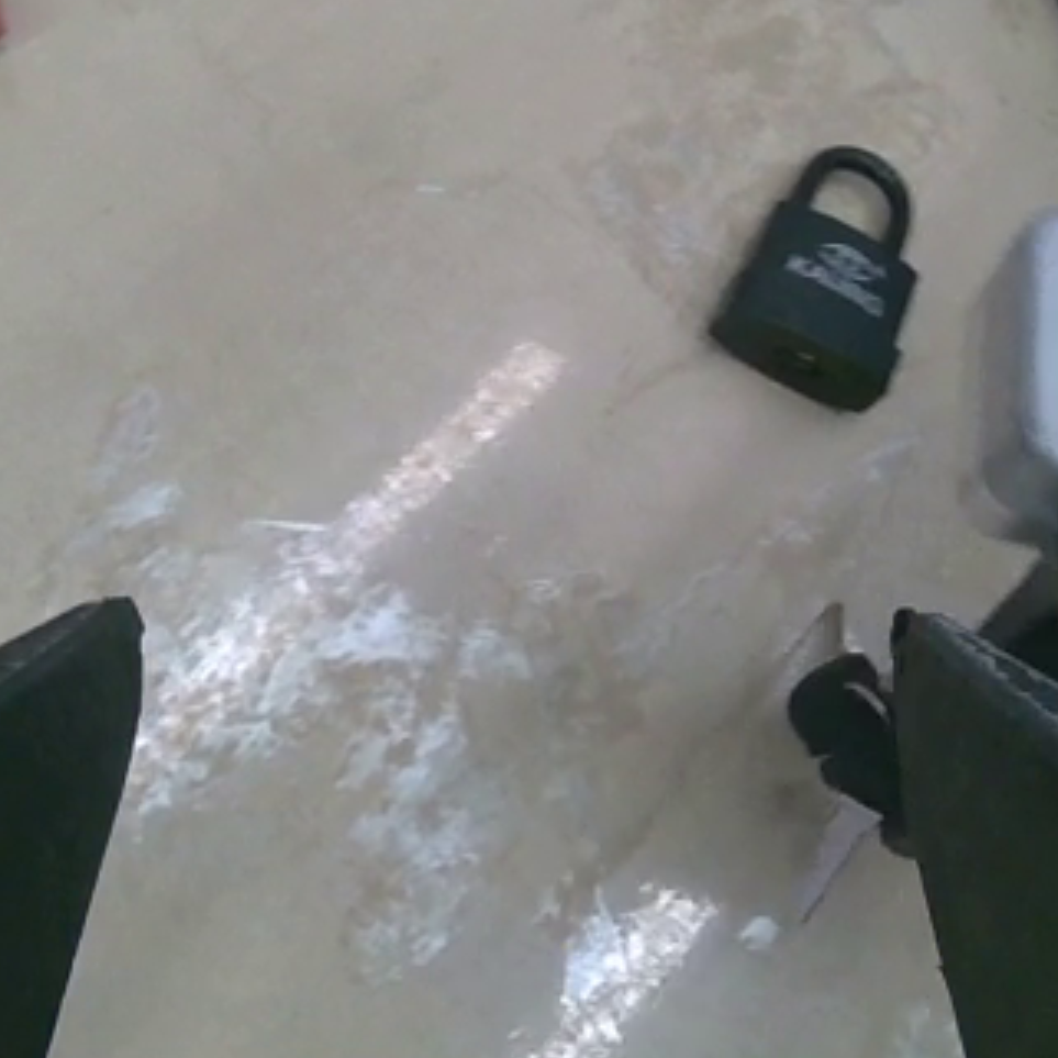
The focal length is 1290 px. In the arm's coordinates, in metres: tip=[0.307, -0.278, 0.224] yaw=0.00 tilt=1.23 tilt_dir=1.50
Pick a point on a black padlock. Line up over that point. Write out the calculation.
Black padlock: pixel (822, 278)
Going straight down, the gripper lands at: (371, 805)
Error right in the image: about 0.125 m
Error up in the image: about 0.155 m
Image right, in the arm's axes = (cos(yaw), sin(yaw)) = (cos(0.00), sin(0.00)) = (1.000, 0.000)
Image up, in the arm's axes = (-sin(yaw), cos(yaw)) = (0.000, 1.000)
Move = error right * image right + error up * image up = 0.125 * (1.000, 0.000) + 0.155 * (0.000, 1.000) = (0.125, 0.155) m
New position = tip + move = (0.307, -0.278) + (0.125, 0.155) = (0.432, -0.123) m
Length of the move = sqrt(0.125^2 + 0.155^2) = 0.199 m
Lined up to begin with (within 0.02 m)? 0.199 >= 0.02, so no
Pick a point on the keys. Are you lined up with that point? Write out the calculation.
Keys: pixel (835, 730)
Going straight down, the gripper lands at: (371, 805)
Error right in the image: about 0.108 m
Error up in the image: about 0.015 m
Image right, in the arm's axes = (cos(yaw), sin(yaw)) = (cos(0.00), sin(0.00)) = (1.000, 0.000)
Image up, in the arm's axes = (-sin(yaw), cos(yaw)) = (0.000, 1.000)
Move = error right * image right + error up * image up = 0.108 * (1.000, 0.000) + 0.015 * (0.000, 1.000) = (0.108, 0.015) m
New position = tip + move = (0.307, -0.278) + (0.108, 0.015) = (0.415, -0.263) m
Length of the move = sqrt(0.108^2 + 0.015^2) = 0.109 m
Lined up (within 0.02 m)? 0.109 >= 0.02, so no
